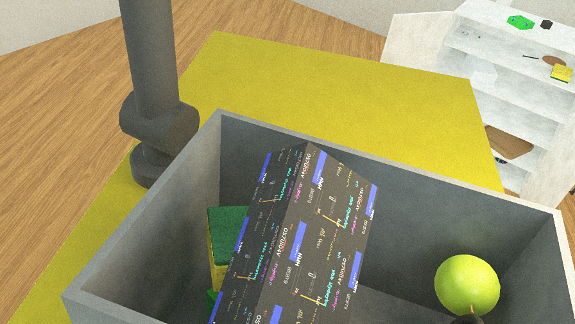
deeper object, pixel (251, 231) vs pixel (404, 154) = pixel (404, 154)
estimated 3D distance, pixel (188, 243) to pixel (251, 231) (m) = 0.173
range to pixel (405, 271) (m) = 0.552
pixel (188, 243) depth value (m) = 0.512
3D distance between pixel (506, 253) and pixel (404, 154) (m) = 0.370
nearer to lens (pixel (506, 253) / pixel (135, 148)) = pixel (506, 253)
depth at pixel (486, 293) (m) = 0.439
